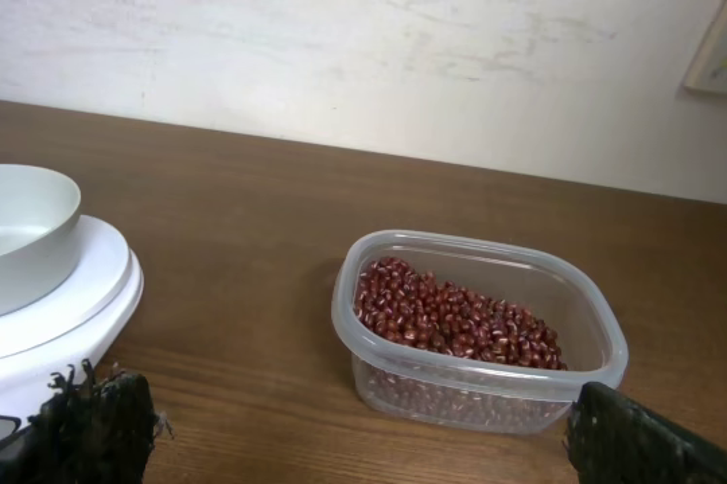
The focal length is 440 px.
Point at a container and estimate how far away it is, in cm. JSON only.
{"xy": [430, 387], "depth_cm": 23.0}
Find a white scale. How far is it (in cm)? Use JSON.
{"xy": [4, 351], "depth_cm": 23.6}
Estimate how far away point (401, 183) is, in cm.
53.5
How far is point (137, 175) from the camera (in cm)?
48.0
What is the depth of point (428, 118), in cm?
57.9
